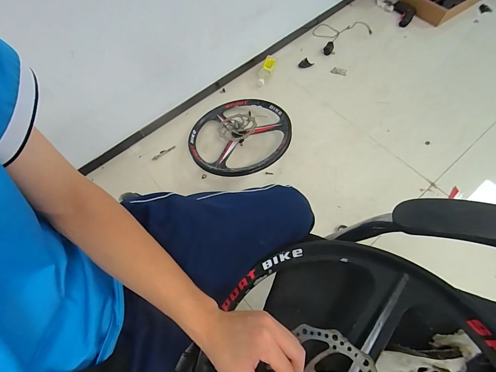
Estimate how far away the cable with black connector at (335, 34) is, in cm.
139.0
